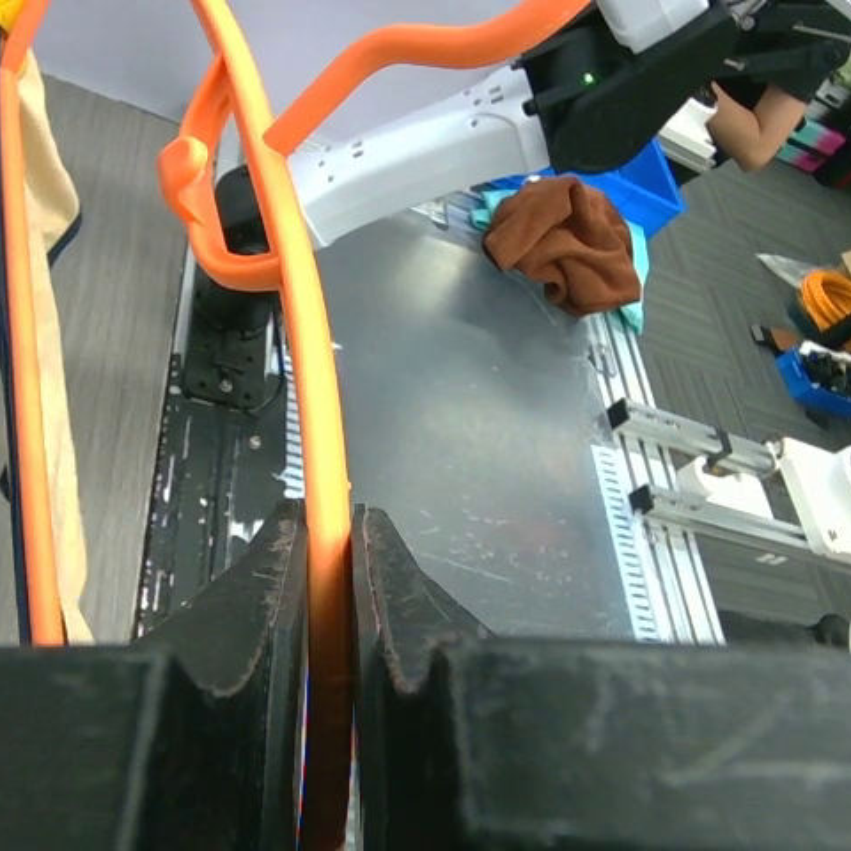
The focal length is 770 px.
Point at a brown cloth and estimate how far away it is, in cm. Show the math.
Location: (557, 234)
Edges: (506, 201), (641, 289)
Size in the image = sqrt((641 - 506)^2 + (289 - 201)^2) = 161 px
Actual size: about 19.0 cm
Distance from the camera = focal length * actual size / size in the image = 770 * 19.0 / 161 = 90.9 cm
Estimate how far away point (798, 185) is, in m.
4.16
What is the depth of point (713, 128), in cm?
139.8
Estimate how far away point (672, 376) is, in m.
2.50
